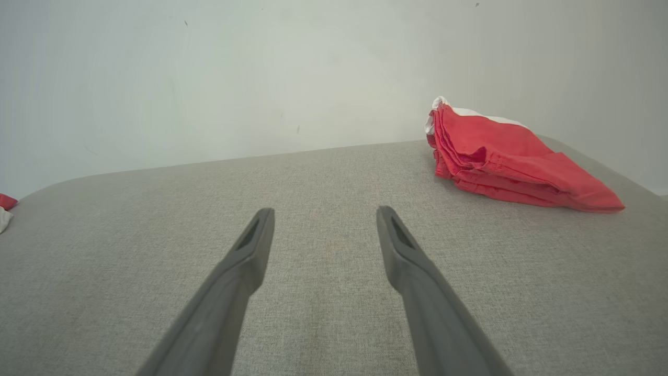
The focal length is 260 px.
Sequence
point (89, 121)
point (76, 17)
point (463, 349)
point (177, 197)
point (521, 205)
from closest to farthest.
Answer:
1. point (463, 349)
2. point (521, 205)
3. point (177, 197)
4. point (76, 17)
5. point (89, 121)

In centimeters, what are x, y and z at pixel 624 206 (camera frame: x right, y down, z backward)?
(28.5, 1.7, -23.3)

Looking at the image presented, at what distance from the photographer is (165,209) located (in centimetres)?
32.6

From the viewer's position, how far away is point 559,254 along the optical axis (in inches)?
7.99

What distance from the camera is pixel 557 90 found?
0.544 metres

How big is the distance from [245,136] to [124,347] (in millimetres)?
524

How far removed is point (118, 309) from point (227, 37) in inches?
20.95

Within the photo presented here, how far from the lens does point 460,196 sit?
0.922ft

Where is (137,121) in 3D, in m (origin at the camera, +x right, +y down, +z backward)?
(-0.483, -0.163, -0.634)

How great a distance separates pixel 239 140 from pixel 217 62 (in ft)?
0.565

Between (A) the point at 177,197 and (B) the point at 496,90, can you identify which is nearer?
(A) the point at 177,197

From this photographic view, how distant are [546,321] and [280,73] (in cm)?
58.8

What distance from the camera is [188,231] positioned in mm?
279

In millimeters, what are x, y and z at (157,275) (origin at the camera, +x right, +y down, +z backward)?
(-165, 81, -230)

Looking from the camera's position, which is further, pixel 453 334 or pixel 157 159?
pixel 157 159

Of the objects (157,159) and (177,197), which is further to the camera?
(157,159)

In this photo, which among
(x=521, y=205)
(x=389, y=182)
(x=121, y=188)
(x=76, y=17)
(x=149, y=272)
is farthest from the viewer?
(x=76, y=17)

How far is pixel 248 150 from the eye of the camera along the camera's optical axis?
65.2 centimetres

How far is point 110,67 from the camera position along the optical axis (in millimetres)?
578

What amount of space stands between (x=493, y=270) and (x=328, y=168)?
24.6cm

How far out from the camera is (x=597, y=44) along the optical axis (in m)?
0.498

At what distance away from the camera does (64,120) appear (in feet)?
2.098

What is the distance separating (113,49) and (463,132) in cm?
72.6
